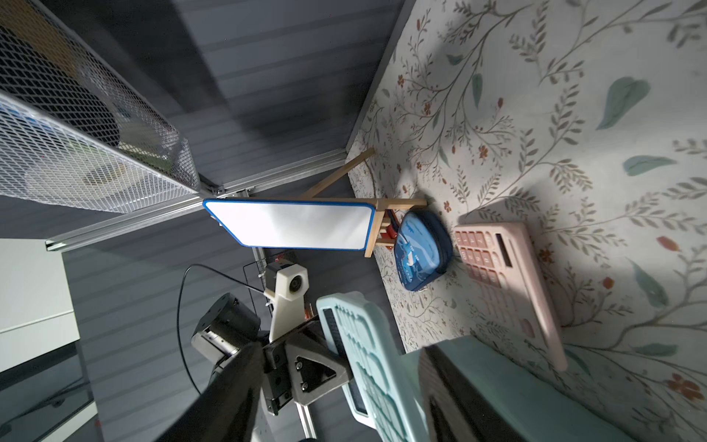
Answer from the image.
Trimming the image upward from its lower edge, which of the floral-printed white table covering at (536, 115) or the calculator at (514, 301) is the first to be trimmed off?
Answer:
the calculator
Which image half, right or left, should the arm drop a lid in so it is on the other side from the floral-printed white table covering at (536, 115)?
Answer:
left
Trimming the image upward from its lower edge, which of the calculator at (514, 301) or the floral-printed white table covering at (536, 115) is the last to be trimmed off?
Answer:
the floral-printed white table covering
